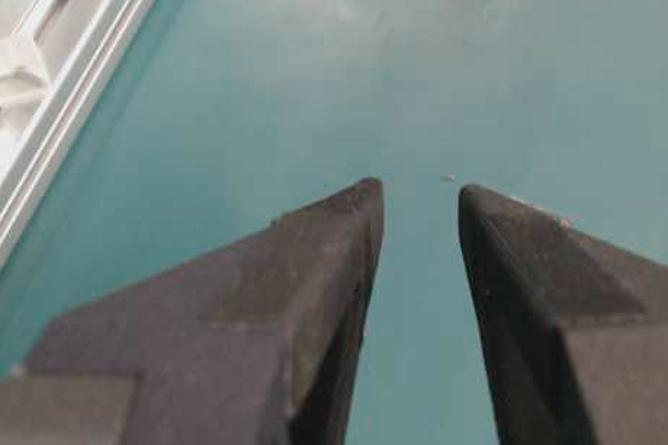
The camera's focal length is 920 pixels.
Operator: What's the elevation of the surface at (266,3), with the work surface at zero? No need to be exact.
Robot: About 0 centimetres
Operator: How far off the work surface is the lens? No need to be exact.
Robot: About 25 centimetres
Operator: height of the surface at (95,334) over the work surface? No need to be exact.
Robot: About 18 centimetres
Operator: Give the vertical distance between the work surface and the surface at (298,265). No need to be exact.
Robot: About 17 centimetres
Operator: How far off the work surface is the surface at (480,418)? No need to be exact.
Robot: About 0 centimetres
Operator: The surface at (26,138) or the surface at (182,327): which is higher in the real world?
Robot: The surface at (182,327)
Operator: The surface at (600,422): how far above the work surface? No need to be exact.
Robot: About 19 centimetres
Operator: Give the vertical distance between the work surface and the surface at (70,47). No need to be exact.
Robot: About 3 centimetres
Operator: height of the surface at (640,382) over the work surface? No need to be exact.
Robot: About 19 centimetres
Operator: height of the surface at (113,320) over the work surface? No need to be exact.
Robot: About 18 centimetres
